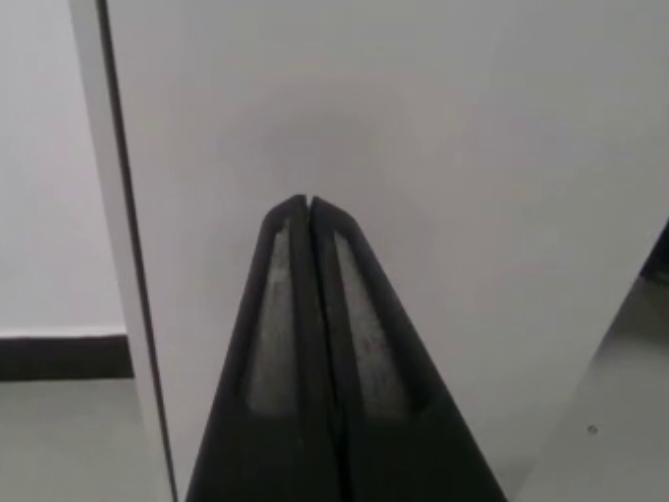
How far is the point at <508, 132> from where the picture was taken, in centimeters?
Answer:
About 24.9 cm from the camera.
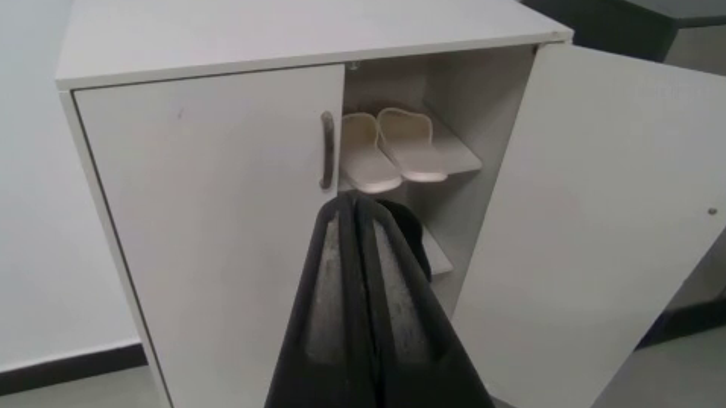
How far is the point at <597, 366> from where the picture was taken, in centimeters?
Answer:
About 74.8 cm from the camera.
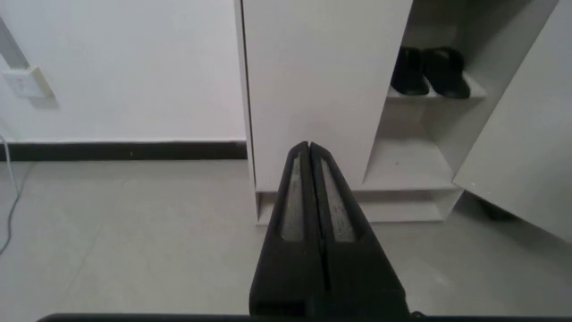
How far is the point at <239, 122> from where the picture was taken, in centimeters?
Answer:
About 82.1 cm from the camera.
